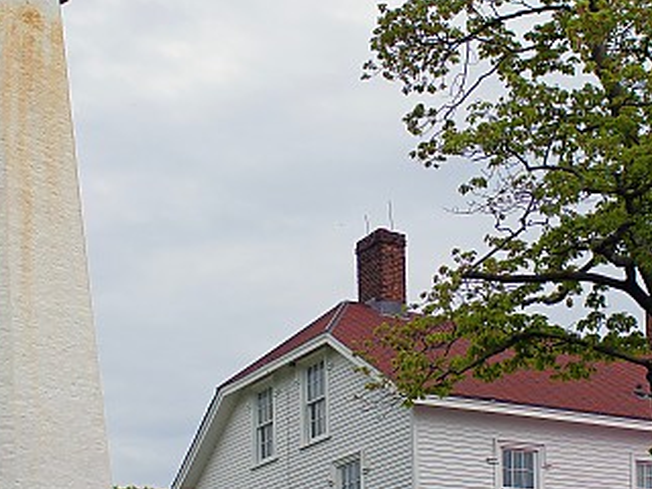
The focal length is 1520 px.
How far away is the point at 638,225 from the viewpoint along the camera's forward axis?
14.1 metres

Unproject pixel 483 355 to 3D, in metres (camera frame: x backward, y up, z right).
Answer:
(-16.18, -1.19, 1.69)

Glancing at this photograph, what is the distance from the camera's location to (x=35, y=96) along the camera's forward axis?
111 feet

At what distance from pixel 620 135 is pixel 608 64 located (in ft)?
3.55

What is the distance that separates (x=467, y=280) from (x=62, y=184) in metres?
19.4

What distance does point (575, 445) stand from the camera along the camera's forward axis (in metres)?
28.5

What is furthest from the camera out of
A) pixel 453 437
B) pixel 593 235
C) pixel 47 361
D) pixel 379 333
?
pixel 47 361

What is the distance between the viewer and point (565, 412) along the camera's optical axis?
2803 centimetres

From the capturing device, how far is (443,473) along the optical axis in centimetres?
2697

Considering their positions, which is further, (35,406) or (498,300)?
(35,406)

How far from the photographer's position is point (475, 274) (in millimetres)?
15652

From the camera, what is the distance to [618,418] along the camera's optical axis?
94.0ft

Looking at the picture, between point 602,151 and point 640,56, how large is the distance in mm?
1299

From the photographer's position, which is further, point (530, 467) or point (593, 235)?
point (530, 467)

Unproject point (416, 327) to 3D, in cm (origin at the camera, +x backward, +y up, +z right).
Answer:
(-1635, -89, 98)

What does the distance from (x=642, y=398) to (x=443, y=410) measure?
547cm

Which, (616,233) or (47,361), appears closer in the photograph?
(616,233)

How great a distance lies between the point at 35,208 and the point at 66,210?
79cm

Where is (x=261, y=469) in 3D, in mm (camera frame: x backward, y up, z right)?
(-32450, -4809, -1365)

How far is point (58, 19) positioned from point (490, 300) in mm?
22272

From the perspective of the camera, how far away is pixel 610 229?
1409cm

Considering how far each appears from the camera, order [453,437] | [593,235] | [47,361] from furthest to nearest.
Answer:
1. [47,361]
2. [453,437]
3. [593,235]

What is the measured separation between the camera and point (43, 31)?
34.9 meters
